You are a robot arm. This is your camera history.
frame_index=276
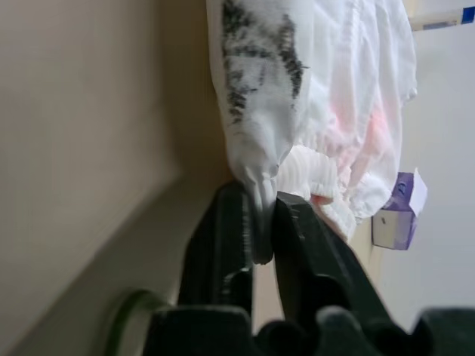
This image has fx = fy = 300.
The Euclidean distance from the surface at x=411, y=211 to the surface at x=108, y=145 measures 19 in.
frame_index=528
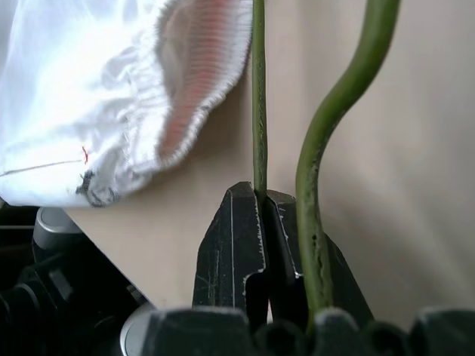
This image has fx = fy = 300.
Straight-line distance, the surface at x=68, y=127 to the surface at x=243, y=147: 4 in.
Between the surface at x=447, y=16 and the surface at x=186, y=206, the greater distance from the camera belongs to the surface at x=186, y=206.
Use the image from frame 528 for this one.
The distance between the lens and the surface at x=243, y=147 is 4 in.
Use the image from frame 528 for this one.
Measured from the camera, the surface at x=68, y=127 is 6 in away.
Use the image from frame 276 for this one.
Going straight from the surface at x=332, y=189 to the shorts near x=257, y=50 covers 4 in.
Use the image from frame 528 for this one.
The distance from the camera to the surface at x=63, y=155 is 7 in.
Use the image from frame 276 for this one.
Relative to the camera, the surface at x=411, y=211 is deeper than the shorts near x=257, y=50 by 15 in.
